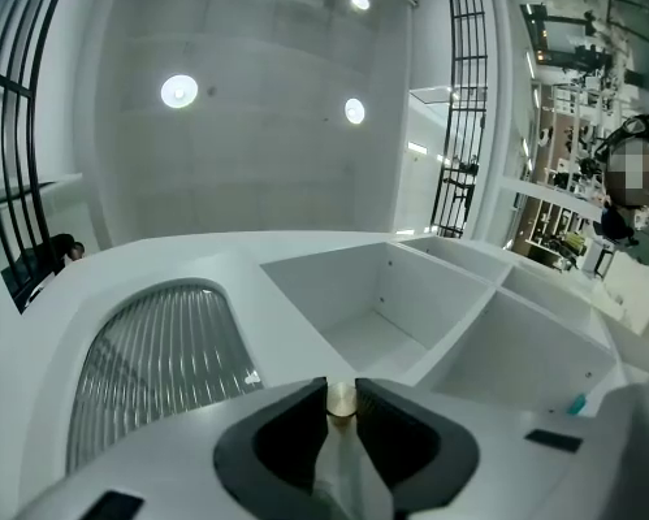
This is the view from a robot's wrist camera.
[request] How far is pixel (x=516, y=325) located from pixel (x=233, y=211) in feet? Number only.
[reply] 15.3
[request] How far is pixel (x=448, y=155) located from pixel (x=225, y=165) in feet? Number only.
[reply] 17.9
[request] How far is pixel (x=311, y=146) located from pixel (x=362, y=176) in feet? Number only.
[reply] 4.9
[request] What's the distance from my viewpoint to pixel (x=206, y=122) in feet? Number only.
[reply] 10.4
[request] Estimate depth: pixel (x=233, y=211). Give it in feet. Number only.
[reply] 13.5
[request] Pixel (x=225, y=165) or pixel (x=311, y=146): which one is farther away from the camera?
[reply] pixel (x=311, y=146)
